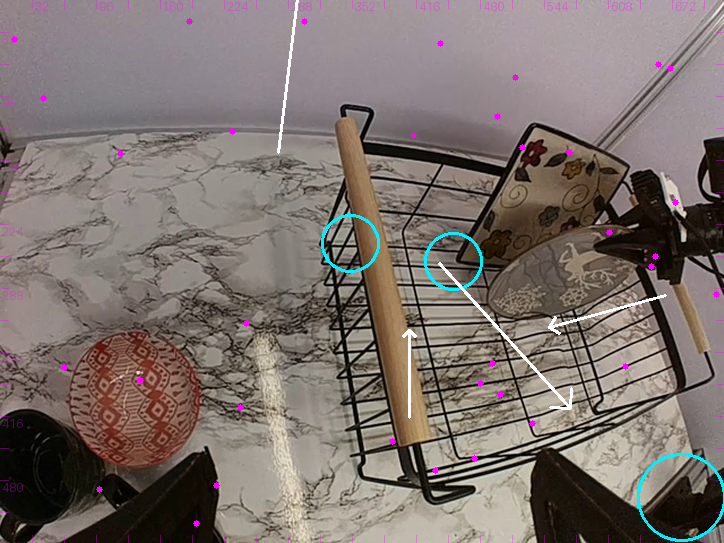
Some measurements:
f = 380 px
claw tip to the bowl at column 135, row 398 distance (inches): 12
